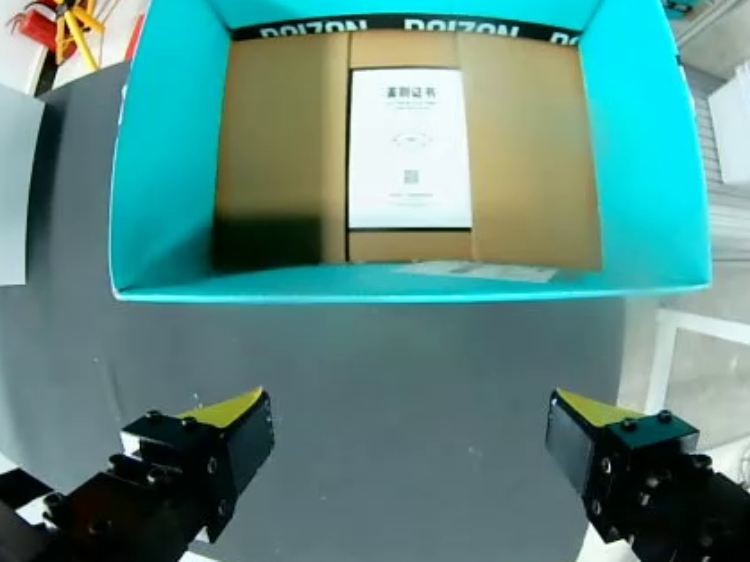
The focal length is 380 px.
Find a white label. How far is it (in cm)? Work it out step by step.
Location: (409, 179)
Edges: (349, 148), (468, 148)
Span in the image = 468 - 349 = 119 px
Real span ≈ 11.2 cm
Distance = focal length × real span / span in the image = 380 × 11.2 / 119 = 35.8 cm
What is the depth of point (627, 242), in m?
0.302
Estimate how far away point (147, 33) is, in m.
0.194
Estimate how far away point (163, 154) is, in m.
0.247
